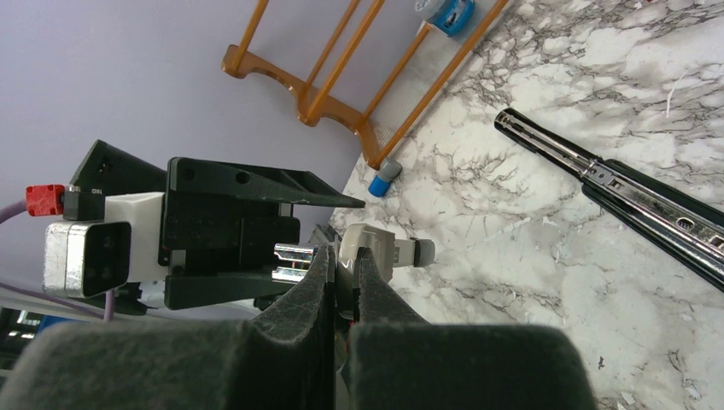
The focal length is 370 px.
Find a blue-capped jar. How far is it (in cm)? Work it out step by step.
Position in the image: (446, 20)
Edges: (423, 18), (470, 18)
Size in pixels = 470 - 423 = 47 px
Physical size ≈ 7.1 cm
Depth = focal length × physical size / size in pixels = 370 × 7.1 / 47 = 55.9 cm
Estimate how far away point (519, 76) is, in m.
0.454
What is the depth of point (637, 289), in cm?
27.1
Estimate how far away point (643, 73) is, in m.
0.323
